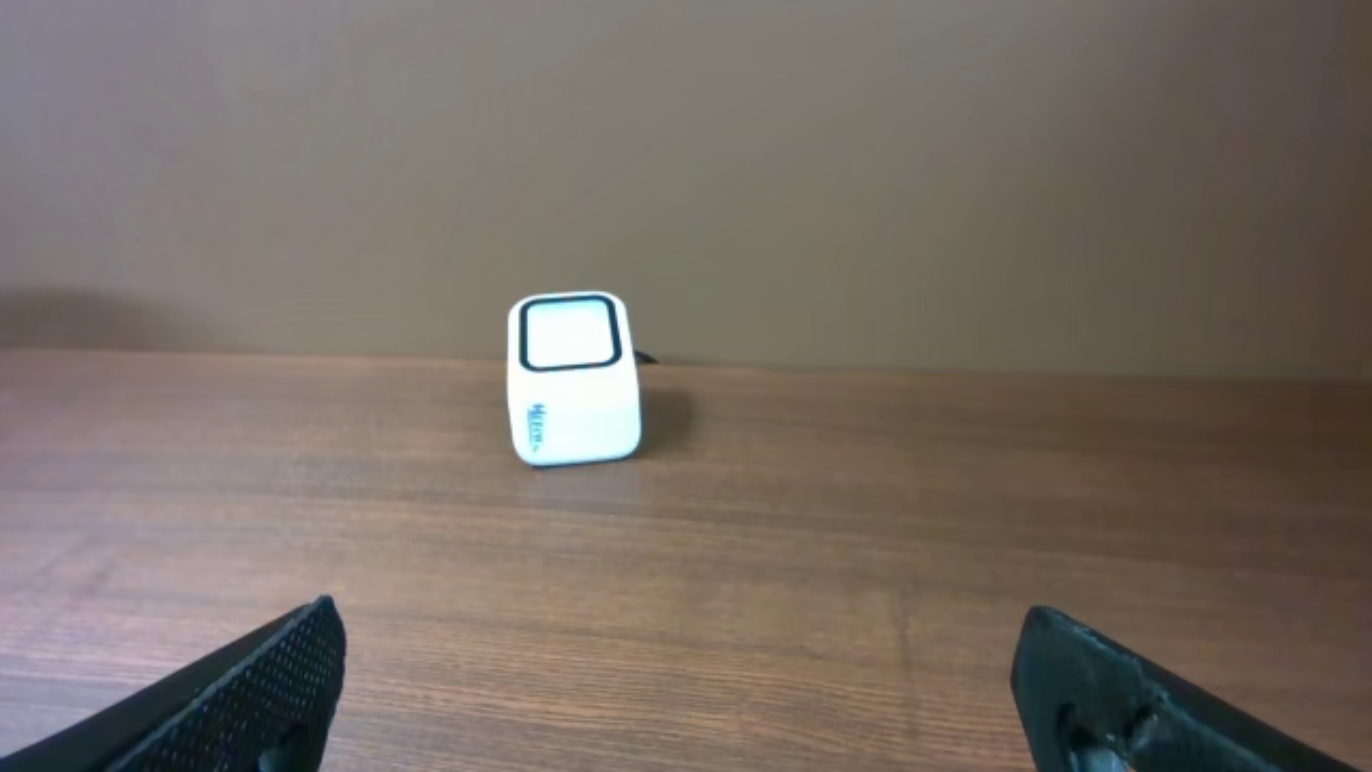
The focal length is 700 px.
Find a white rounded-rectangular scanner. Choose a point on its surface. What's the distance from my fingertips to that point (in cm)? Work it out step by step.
Where the fingertips would meet: at (677, 639), depth ~ 9.5 cm
White rounded-rectangular scanner: at (569, 372), depth ~ 48.3 cm
Forward = object depth - fingertip depth = 48.3 - 9.5 = 38.8 cm
Right of the fingertips ~ -7.6 cm
Down from the fingertips ~ -4.3 cm
Straight-line distance = sqrt(forward**2 + right**2 + down**2) = sqrt(38.8**2 + (-7.6)**2 + (-4.3)**2) = 39.8 cm
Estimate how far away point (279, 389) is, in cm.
61.8
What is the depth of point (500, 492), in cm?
46.5
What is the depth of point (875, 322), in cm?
60.9
